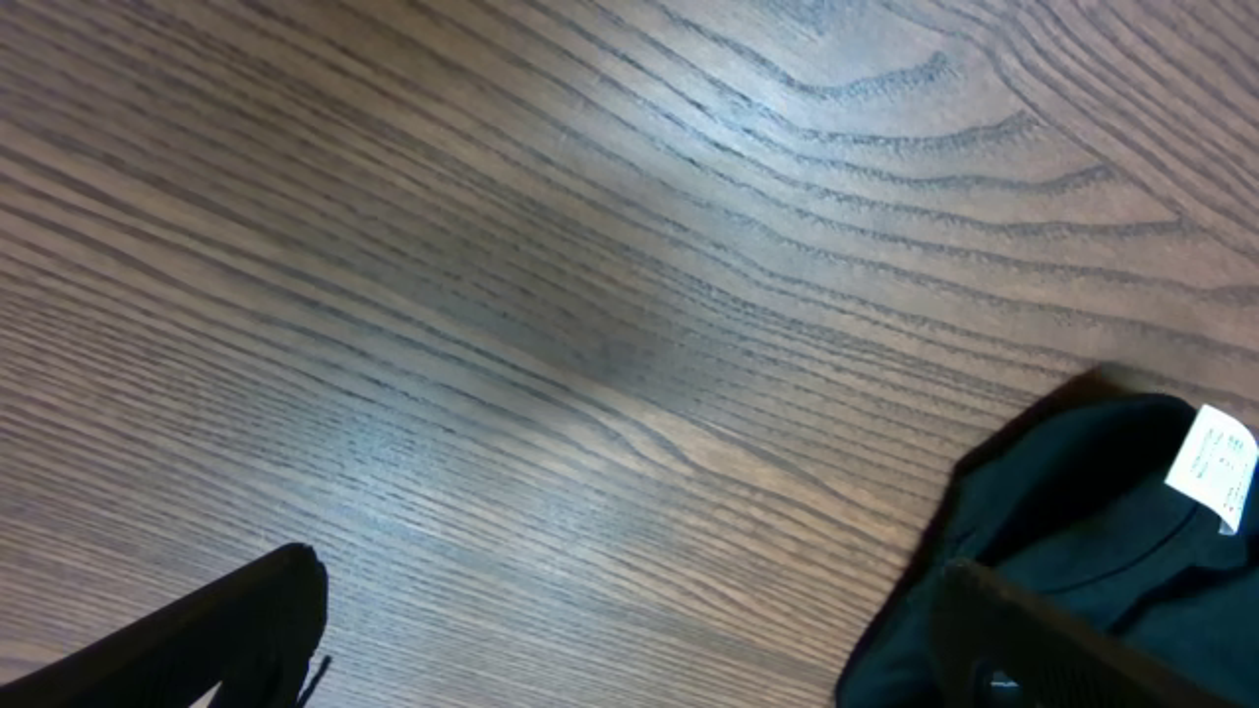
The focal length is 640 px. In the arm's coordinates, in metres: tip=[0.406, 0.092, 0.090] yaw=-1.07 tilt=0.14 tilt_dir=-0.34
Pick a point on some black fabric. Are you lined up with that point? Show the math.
Black fabric: at (1069, 518)
Spot straight below the gripper: (594, 351)
Error right in the image ≈ 0.157 m
Error up in the image ≈ -0.060 m
Image right, in the arm's axes = (cos(yaw), sin(yaw)) = (cos(-1.07), sin(-1.07)) = (0.480, -0.877)
Image up, in the arm's axes = (-sin(yaw), cos(yaw)) = (0.877, 0.480)
Move = error right · image right + error up · image up = 0.157 · (0.480, -0.877) + (-0.060) · (0.877, 0.480) = (0.023, -0.166) m
Target = tip + move = (0.406, 0.092) + (0.023, -0.166) = (0.429, -0.074) m
Distance to move = √(0.023² + (-0.166)²) = 0.168 m
Lined up (within 0.02 m)? 0.168 ≥ 0.02, so no
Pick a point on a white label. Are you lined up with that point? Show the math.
White label: at (1212, 469)
Spot straight below the gripper: (594, 351)
Error right in the image ≈ 0.177 m
Error up in the image ≈ -0.029 m
Image right, in the arm's axes = (cos(yaw), sin(yaw)) = (cos(-1.07), sin(-1.07)) = (0.480, -0.877)
Image up, in the arm's axes = (-sin(yaw), cos(yaw)) = (0.877, 0.480)
Move = error right · image right + error up · image up = 0.177 · (0.480, -0.877) + (-0.029) · (0.877, 0.480) = (0.060, -0.169) m
Target = tip + move = (0.406, 0.092) + (0.060, -0.169) = (0.466, -0.077) m
Distance to move = √(0.060² + (-0.169)²) = 0.179 m
Lined up (within 0.02 m)? 0.179 ≥ 0.02, so no
